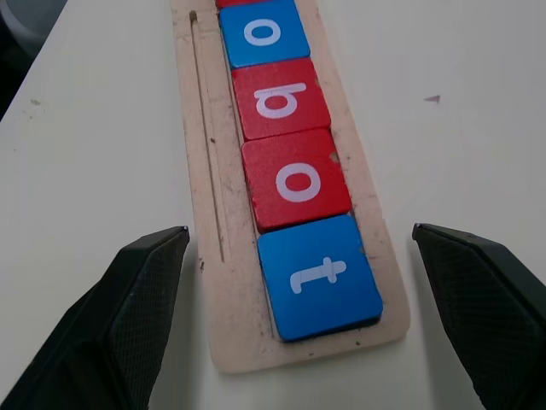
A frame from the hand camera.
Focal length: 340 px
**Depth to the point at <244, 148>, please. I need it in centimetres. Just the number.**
11.0

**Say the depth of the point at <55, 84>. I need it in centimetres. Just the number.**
14.9

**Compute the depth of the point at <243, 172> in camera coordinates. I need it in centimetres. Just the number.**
11.4

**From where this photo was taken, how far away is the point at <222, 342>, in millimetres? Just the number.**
95

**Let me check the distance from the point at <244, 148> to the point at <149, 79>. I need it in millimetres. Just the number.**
66

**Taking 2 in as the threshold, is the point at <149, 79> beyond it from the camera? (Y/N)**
Y

